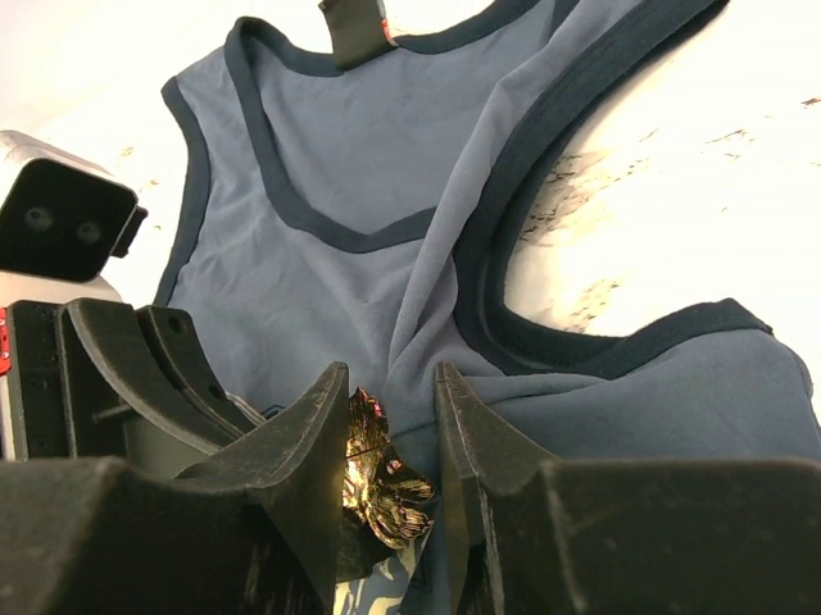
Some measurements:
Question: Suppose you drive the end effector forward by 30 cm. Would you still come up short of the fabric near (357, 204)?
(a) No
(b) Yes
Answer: a

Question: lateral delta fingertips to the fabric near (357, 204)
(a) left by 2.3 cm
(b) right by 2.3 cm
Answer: a

